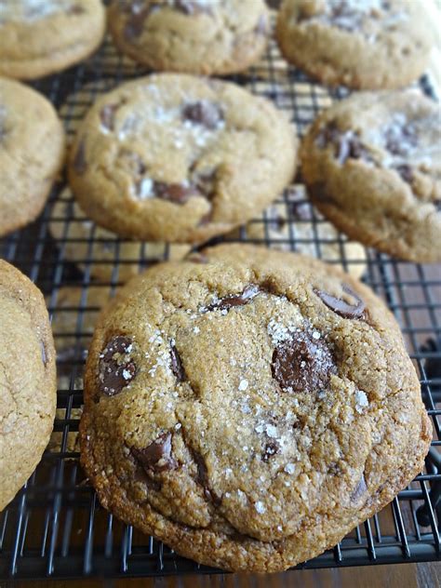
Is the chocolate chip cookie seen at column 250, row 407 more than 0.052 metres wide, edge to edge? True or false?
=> True
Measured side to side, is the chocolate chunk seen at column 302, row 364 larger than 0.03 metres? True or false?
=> False
